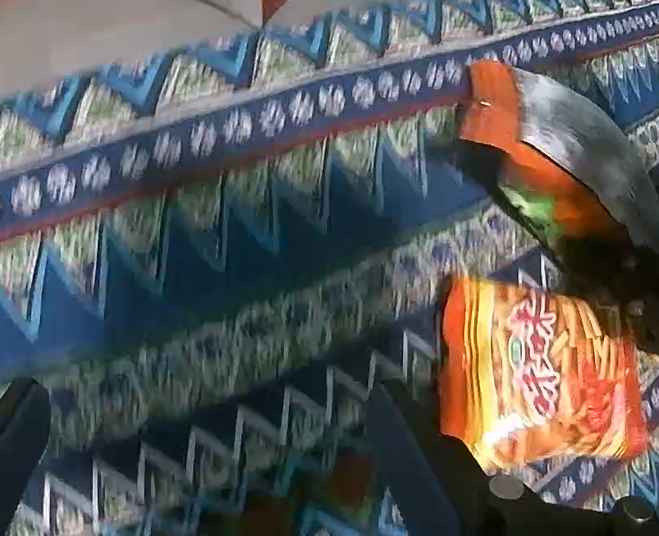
estimated 3D distance, pixel [194, 132] to pixel [346, 57] (millimeters):
77
estimated 3D distance, pixel [77, 116] to pixel [142, 483] (millimeters):
136
estimated 3D distance, pixel [412, 363] to pixel [517, 31] (millimeters):
191
